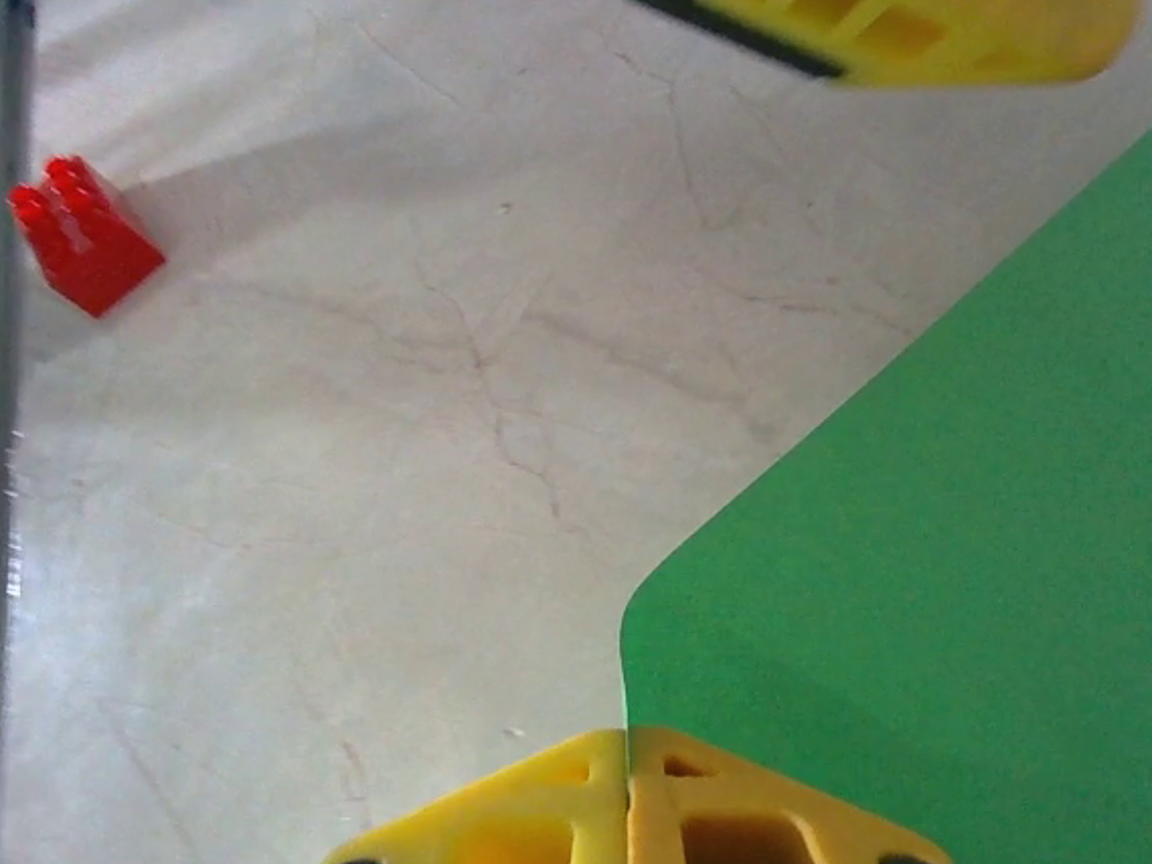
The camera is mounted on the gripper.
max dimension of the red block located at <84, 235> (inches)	1.8
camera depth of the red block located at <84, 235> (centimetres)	25.7
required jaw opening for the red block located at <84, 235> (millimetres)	31
